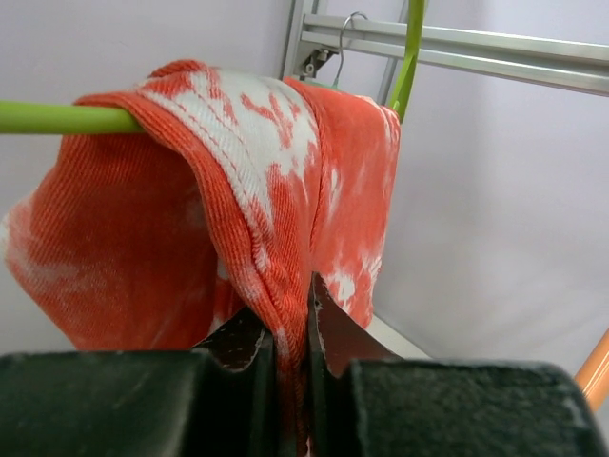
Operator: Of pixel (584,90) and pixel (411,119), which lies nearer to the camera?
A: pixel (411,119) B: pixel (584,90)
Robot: B
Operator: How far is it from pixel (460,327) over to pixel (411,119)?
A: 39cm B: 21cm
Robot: A
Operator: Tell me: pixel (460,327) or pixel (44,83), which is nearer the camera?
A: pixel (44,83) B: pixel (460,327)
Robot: A
